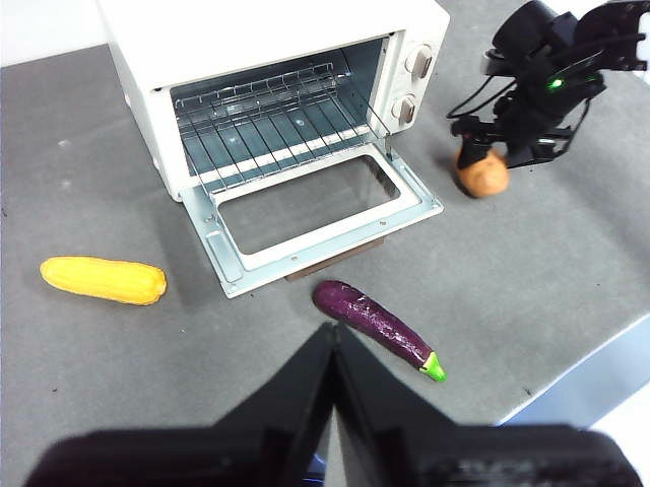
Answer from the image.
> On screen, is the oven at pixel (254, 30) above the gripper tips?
Yes.
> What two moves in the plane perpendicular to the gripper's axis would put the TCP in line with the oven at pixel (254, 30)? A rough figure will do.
Left by 0.08 m, up by 0.11 m.
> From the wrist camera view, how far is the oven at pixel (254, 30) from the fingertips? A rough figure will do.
0.44 m.
